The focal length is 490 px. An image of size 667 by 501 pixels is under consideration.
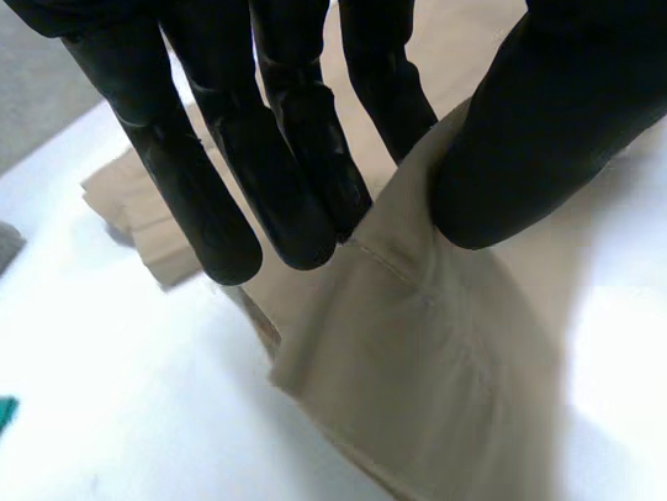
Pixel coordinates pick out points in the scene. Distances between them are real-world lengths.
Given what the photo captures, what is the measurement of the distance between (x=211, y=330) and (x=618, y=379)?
7.52 inches

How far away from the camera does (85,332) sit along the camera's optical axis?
0.996 ft

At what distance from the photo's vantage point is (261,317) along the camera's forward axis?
0.815ft

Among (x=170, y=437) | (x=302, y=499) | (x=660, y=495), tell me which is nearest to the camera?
(x=660, y=495)

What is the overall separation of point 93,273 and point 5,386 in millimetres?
89

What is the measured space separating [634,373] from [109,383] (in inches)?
9.85

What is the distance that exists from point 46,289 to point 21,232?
0.445 ft

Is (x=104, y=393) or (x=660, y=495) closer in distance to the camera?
(x=660, y=495)

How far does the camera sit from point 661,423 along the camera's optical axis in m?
0.15

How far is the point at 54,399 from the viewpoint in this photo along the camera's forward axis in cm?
27.1

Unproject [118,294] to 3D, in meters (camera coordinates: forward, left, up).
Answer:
(0.317, 0.138, -0.029)

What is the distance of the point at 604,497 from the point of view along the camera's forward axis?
0.482 ft

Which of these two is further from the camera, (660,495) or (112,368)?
(112,368)

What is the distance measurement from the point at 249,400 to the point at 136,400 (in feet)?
0.23

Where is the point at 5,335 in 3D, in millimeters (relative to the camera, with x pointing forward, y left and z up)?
(341, 227, -59)

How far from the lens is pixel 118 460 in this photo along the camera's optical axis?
22.4 cm

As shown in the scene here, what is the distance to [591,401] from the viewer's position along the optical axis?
6.55 inches

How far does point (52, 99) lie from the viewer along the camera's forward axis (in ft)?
2.15

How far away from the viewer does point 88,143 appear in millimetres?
569

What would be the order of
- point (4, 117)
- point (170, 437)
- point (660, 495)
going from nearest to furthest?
point (660, 495), point (170, 437), point (4, 117)

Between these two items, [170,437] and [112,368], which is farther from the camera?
[112,368]

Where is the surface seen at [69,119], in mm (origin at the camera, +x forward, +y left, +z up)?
(674, 356, 177)

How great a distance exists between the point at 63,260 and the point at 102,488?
218 millimetres
